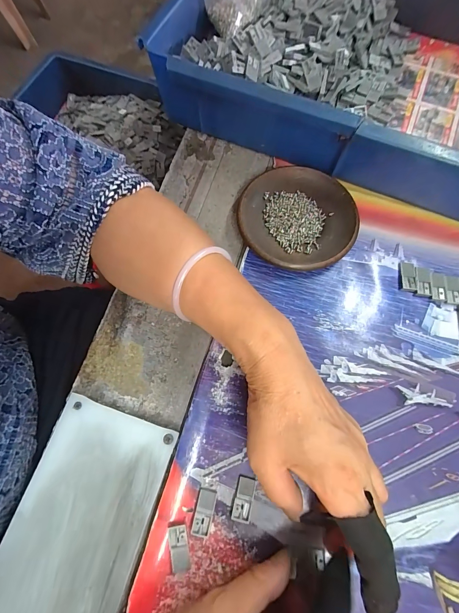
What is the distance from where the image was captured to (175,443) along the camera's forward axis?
229 millimetres

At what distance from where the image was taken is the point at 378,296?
0.893ft

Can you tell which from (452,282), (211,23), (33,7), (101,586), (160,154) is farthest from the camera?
(33,7)

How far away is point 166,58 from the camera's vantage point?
0.862 ft

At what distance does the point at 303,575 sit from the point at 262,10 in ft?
1.778

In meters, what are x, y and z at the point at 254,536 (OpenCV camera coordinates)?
(0.018, 0.169, 0.213)

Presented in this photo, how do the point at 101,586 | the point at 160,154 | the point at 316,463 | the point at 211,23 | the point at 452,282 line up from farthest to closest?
1. the point at 160,154
2. the point at 211,23
3. the point at 452,282
4. the point at 101,586
5. the point at 316,463

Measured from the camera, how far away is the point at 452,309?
268 mm

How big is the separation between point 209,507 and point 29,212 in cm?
25.1

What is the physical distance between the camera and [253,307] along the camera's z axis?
0.203m

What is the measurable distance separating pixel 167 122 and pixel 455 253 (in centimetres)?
47.8

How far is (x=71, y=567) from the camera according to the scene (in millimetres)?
200

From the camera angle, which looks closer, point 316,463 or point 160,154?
point 316,463

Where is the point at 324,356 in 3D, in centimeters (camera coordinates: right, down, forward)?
(8.3, 4.4, 25.5)

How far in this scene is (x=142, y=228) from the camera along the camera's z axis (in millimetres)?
227

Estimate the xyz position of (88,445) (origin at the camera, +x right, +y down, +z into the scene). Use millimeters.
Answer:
(-110, 108, 227)

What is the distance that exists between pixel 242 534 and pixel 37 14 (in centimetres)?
238.8

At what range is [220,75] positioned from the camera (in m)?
0.256

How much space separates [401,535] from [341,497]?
101 mm

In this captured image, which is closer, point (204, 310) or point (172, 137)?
point (204, 310)

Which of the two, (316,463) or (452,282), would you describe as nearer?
(316,463)

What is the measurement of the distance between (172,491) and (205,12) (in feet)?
1.565

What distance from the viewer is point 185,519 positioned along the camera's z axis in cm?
21.5
